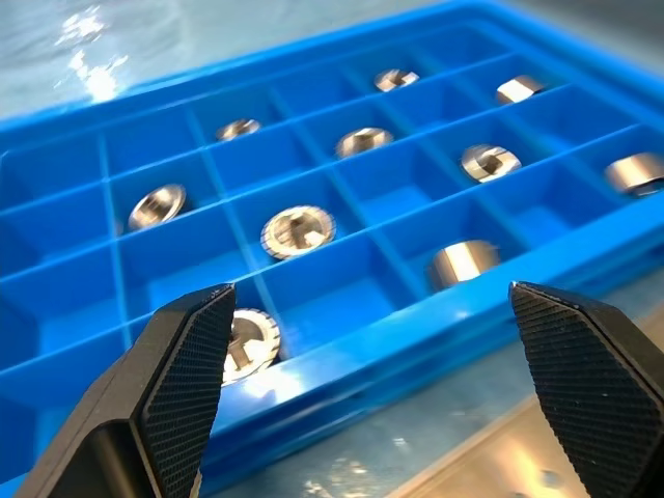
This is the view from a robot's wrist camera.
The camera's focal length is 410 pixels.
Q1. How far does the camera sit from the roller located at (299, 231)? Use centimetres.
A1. 19.7

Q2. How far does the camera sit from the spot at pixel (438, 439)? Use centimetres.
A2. 15.0

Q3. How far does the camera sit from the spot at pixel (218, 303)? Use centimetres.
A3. 9.2

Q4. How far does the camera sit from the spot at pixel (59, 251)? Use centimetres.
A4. 21.1

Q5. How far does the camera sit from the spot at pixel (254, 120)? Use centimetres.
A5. 25.5

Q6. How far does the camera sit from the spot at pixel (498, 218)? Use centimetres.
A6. 17.7

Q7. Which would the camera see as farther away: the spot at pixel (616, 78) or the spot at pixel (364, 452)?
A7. spot at pixel (616, 78)

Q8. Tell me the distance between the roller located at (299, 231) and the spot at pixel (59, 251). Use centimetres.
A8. 12.6

